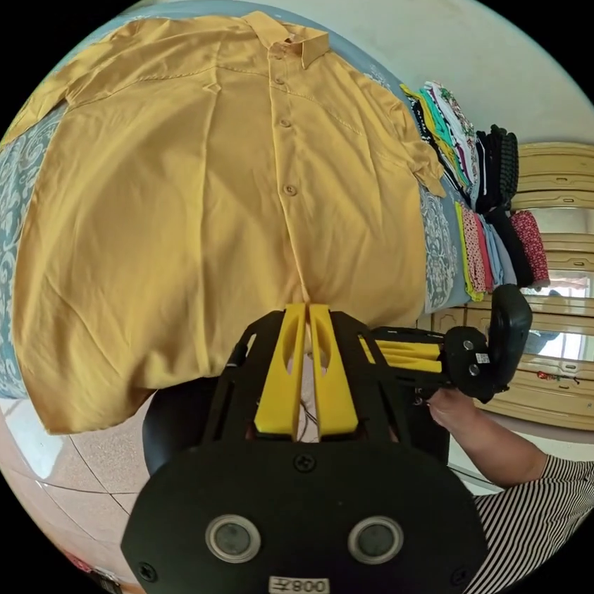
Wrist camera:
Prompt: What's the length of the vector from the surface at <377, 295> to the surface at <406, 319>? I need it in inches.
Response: It comes to 5.0 inches.

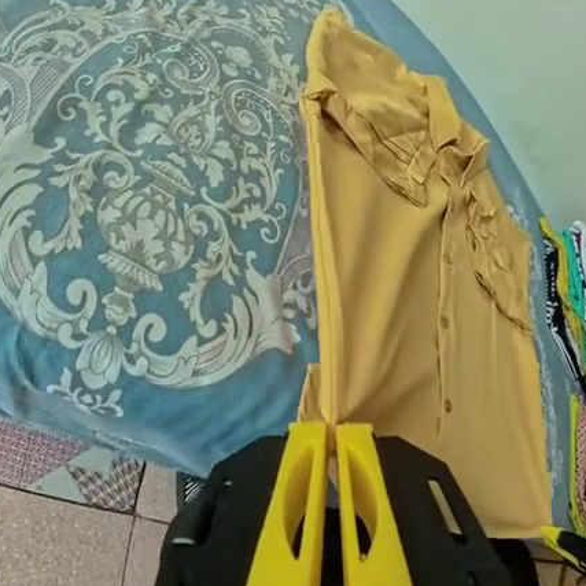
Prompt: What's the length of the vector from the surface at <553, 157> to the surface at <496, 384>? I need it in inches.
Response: It comes to 38.3 inches.

